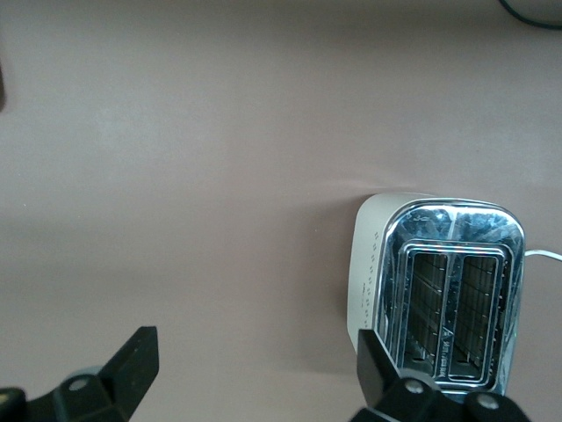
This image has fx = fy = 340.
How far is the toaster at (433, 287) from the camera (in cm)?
38.2
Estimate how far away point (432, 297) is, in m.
0.381
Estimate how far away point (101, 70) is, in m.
0.514
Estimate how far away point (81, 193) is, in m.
0.533
